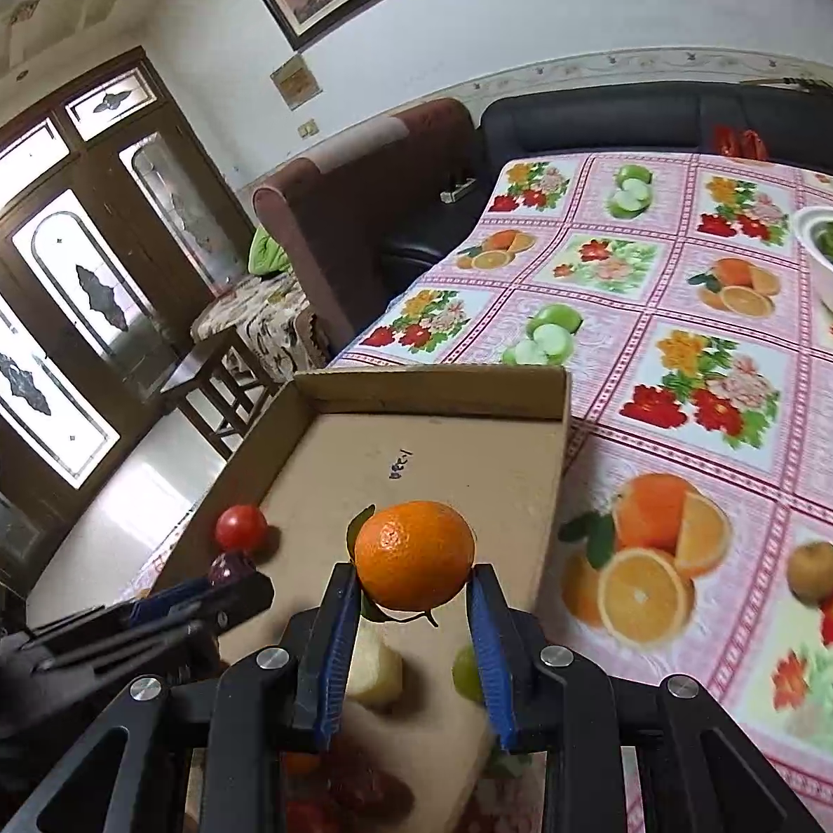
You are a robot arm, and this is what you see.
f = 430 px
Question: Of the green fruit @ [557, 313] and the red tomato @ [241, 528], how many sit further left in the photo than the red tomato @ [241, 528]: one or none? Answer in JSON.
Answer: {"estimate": "none"}

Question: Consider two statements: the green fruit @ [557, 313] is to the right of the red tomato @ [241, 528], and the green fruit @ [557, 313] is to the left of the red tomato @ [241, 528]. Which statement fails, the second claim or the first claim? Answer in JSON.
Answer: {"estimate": "the second claim"}

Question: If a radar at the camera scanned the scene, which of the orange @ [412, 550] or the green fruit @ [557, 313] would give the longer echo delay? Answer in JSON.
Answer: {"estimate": "the green fruit"}

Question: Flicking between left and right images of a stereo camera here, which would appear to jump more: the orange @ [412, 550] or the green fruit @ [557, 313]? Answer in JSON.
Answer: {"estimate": "the orange"}

